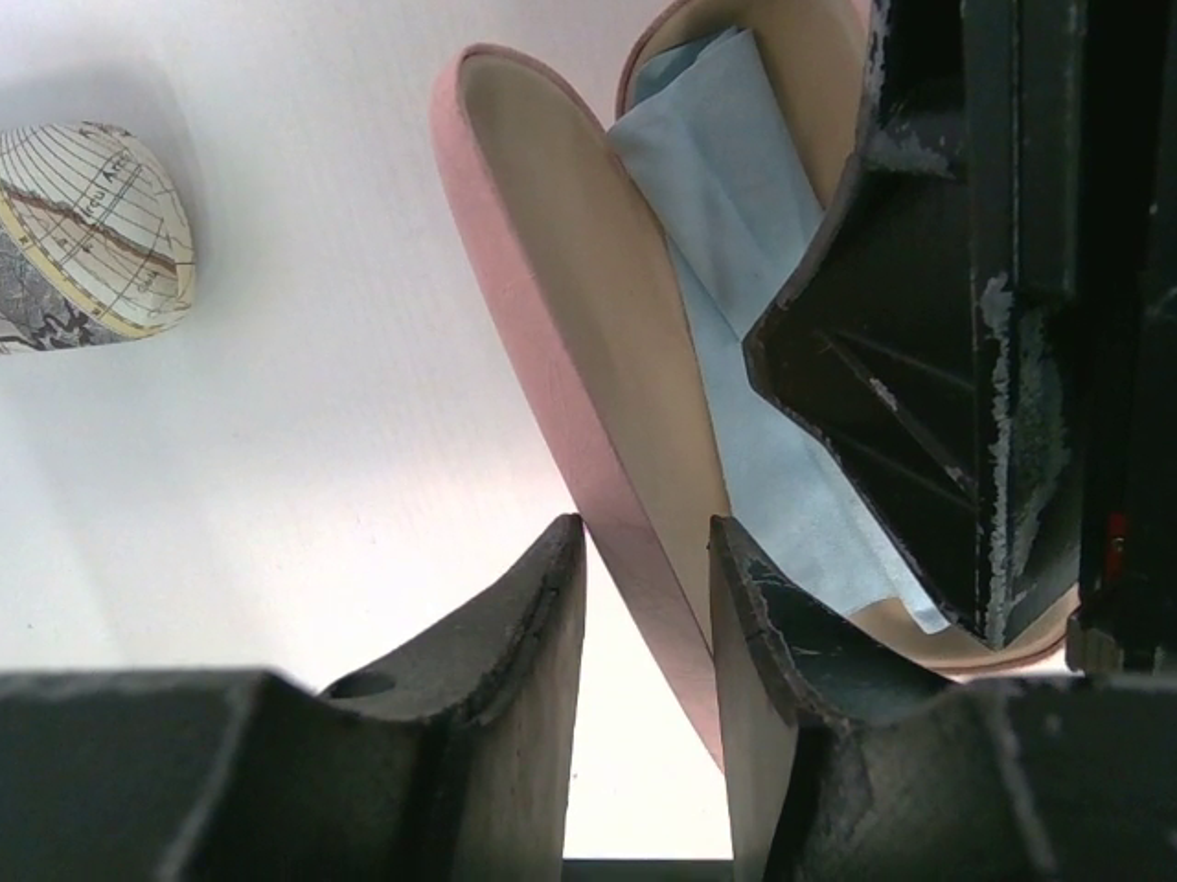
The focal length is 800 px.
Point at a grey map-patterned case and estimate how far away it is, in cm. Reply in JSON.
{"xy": [26, 219], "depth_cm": 20.8}
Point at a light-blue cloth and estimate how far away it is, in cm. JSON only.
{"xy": [703, 142], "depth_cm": 17.2}
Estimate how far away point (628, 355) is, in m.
0.151
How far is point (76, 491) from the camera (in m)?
0.281
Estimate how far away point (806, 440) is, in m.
0.192
